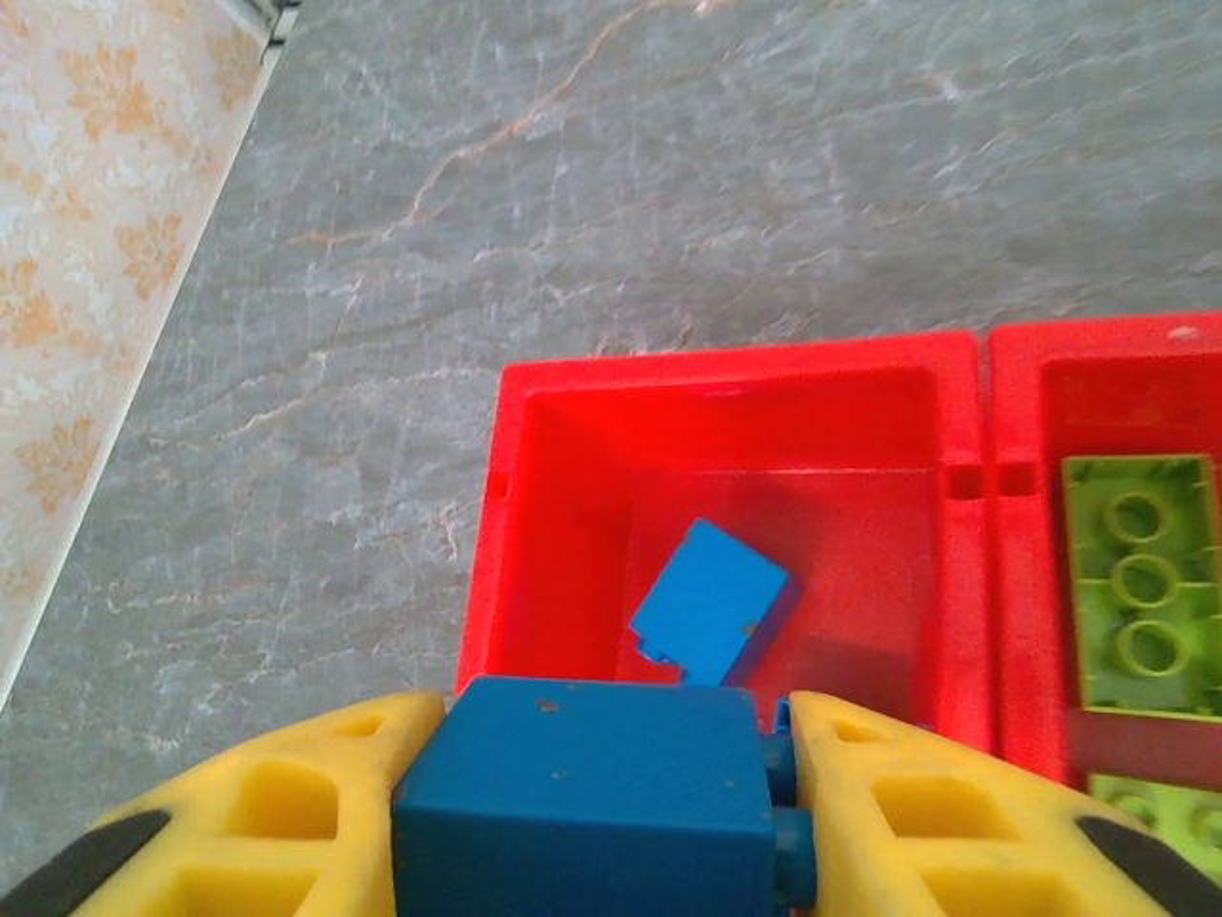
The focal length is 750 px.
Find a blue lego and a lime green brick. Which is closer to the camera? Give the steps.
Blue lego: at (558, 797), depth ≈ 6.8 cm
Lime green brick: at (1138, 511), depth ≈ 18.8 cm
Depths: 6.8 < 18.8
Closer to the camera: blue lego
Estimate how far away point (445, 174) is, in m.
0.35
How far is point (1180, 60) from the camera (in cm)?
23.8
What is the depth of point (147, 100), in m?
0.45
